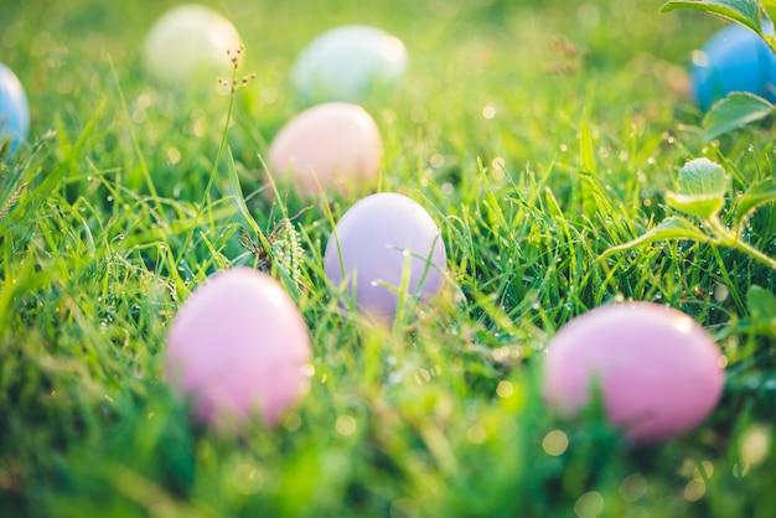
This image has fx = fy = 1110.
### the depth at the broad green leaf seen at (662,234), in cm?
around 35.9 centimetres

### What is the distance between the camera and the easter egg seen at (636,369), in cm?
around 31.7 centimetres

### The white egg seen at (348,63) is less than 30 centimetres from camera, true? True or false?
false

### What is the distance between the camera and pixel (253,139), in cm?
around 51.9 centimetres

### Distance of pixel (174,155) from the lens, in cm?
around 50.0 centimetres

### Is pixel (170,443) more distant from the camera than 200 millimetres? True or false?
true

